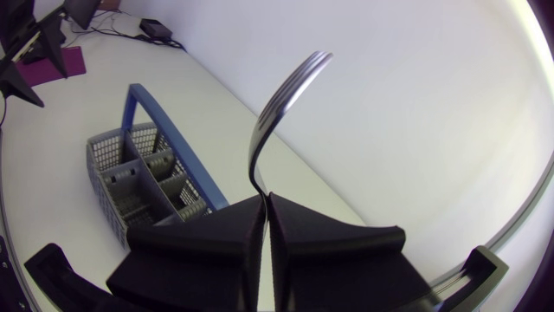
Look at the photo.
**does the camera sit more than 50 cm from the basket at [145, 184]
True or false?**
false

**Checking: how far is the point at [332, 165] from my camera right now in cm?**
71.6 cm or so.

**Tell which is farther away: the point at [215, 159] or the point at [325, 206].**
The point at [325, 206], it's more distant.

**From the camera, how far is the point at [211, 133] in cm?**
I'd estimate 56.5 cm.

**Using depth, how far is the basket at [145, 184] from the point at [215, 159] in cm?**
Best guess: 25.3 cm.

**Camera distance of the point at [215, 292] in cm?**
3.2 cm, roughly.

